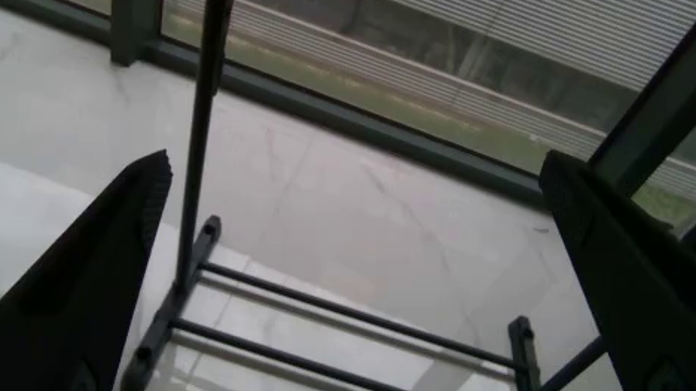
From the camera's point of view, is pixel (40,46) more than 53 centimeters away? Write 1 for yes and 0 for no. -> 1
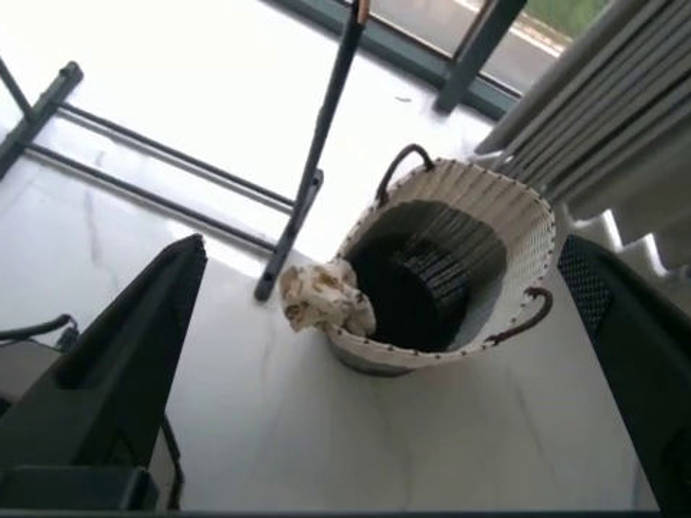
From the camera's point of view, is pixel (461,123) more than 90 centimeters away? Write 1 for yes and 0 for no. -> 1
